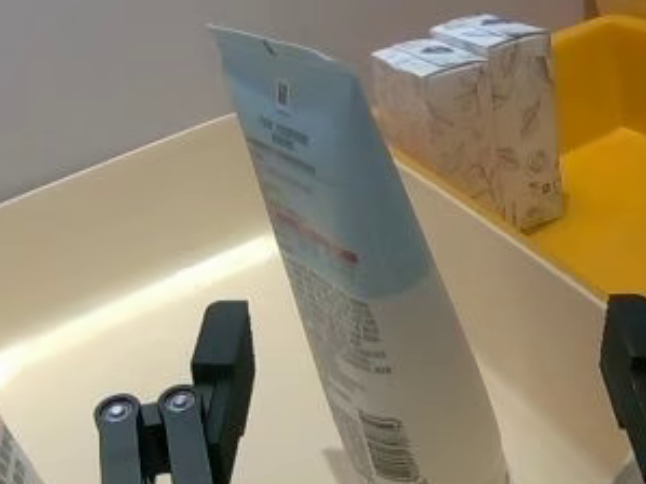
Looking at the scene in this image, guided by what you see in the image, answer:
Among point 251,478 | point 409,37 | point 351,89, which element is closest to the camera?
point 351,89

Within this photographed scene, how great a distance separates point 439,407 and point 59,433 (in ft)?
0.768

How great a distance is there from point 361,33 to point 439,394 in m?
0.301

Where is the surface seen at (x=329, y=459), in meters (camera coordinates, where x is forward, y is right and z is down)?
(0.338, 0.003, 0.083)

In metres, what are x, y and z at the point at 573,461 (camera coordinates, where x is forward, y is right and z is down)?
(0.290, 0.086, 0.074)

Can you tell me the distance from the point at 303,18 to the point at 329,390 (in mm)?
268

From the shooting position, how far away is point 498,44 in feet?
1.236

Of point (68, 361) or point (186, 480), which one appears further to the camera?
point (68, 361)

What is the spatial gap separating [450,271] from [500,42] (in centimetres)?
11.2

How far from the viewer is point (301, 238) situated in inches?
9.20

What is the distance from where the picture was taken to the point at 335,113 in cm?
19.1

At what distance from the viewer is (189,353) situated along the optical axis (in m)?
0.433

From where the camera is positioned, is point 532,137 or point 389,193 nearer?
point 389,193

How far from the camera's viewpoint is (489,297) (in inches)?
12.47

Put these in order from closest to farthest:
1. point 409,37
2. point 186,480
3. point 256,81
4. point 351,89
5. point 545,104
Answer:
point 186,480
point 351,89
point 256,81
point 545,104
point 409,37

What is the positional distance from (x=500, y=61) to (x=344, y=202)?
0.204m

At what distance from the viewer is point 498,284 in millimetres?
304

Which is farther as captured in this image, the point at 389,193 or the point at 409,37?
the point at 409,37

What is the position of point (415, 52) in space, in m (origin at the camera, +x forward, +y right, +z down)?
(0.397, 0.044, -0.090)

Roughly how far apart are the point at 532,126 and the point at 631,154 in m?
0.099

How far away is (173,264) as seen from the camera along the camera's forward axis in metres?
0.491

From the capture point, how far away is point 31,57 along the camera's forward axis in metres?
0.439

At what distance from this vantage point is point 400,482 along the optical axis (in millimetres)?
255
